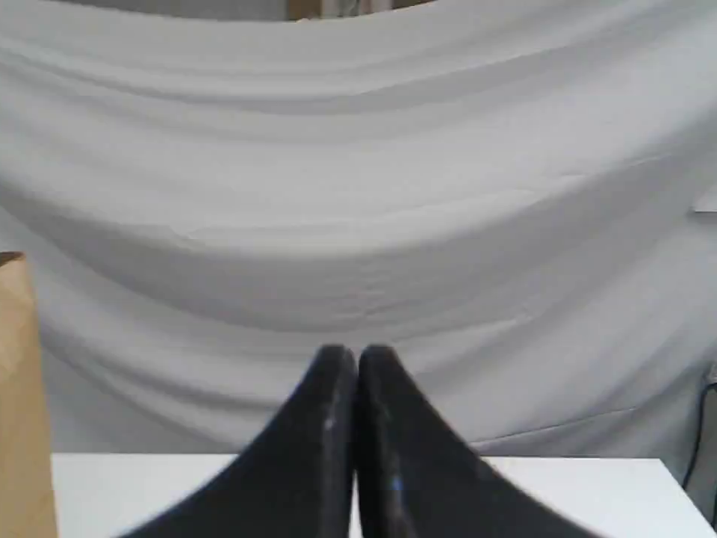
(1) Guess how far the point at column 323, row 104 is from the lens. I need it in mm. Roughly is fine.
Solution: 1086 millimeters from the camera.
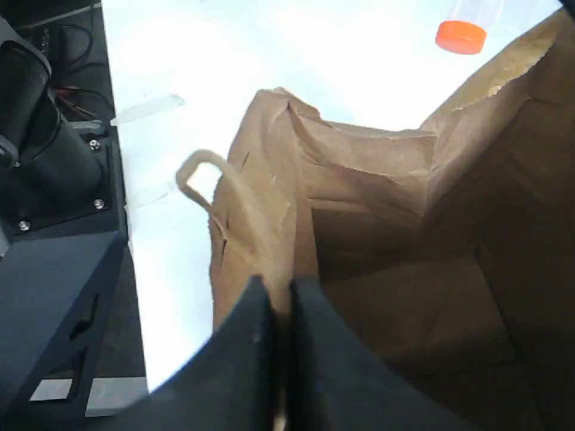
(2) Guess how far the point at column 88, row 20 is from the lens. I need it in mm. Roughly is fine.
Solution: 1892 millimeters from the camera.
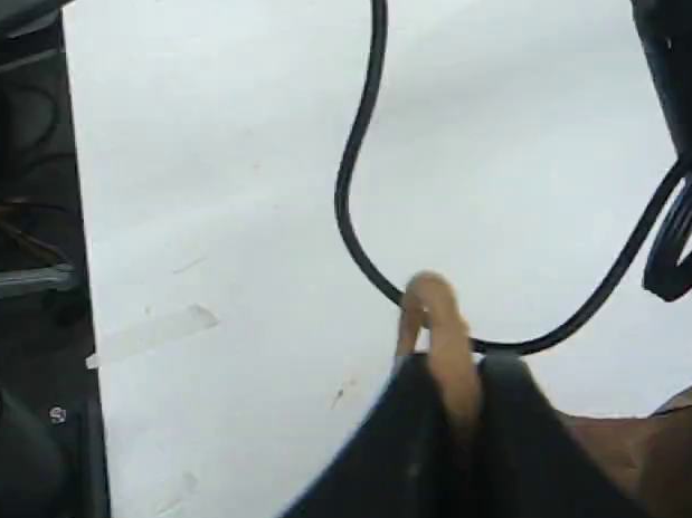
(3) Guess how far the point at column 664, row 386 is from the lens. I need it in mm. Roughly is fine.
Solution: 583 millimeters from the camera.
